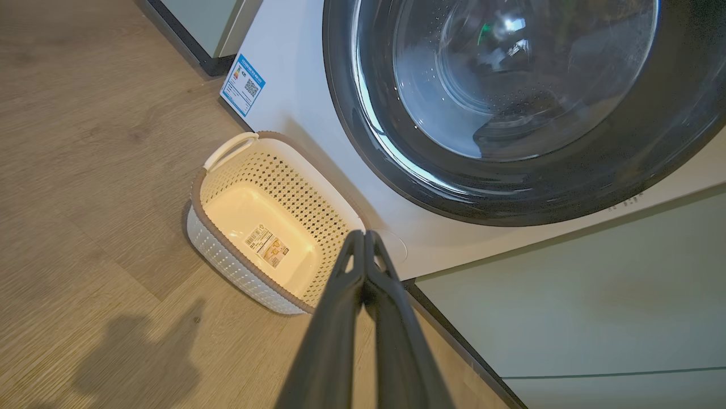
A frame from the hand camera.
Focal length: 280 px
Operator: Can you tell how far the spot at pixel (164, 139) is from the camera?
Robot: 514 millimeters
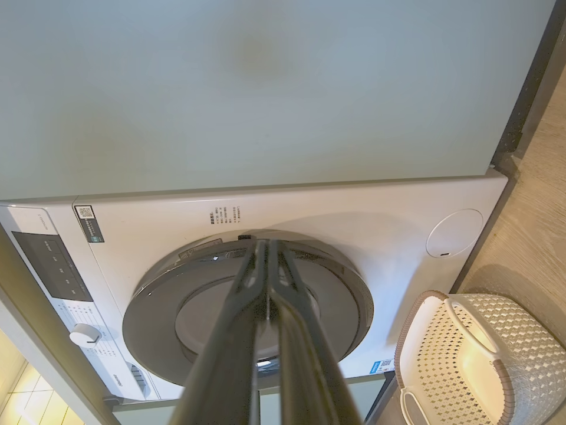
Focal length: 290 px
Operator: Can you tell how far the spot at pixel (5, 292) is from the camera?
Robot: 406 millimeters
